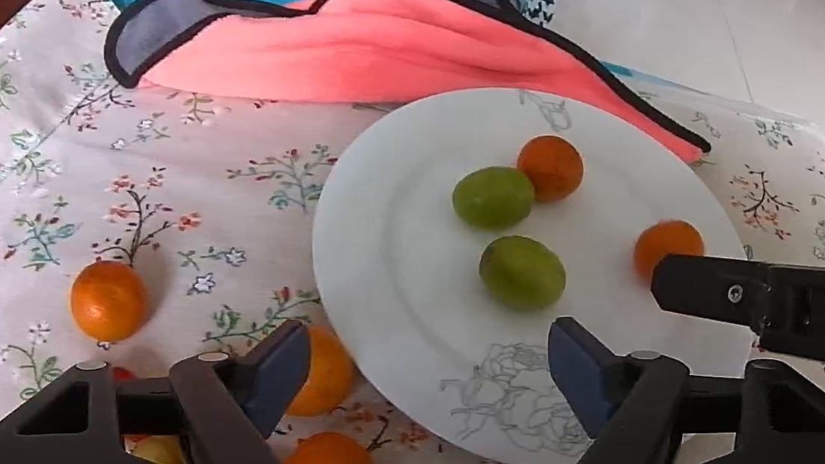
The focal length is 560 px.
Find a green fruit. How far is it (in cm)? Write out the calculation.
Position in the image: (524, 274)
Endpoints: (485, 249), (559, 298)
Apparent span = √((559 − 485)² + (298 − 249)²) = 89 px
Physical span ≈ 3.6 cm
Depth = focal length × physical span / apparent span = 560 × 3.6 / 89 = 22.7 cm
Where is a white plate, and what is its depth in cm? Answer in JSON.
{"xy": [461, 362], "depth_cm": 20.5}
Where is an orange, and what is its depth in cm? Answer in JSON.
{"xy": [108, 298], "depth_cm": 18.0}
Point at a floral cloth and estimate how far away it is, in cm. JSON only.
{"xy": [38, 169], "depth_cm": 24.2}
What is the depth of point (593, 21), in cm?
107.8
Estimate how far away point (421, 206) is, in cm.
25.5
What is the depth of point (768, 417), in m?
0.070
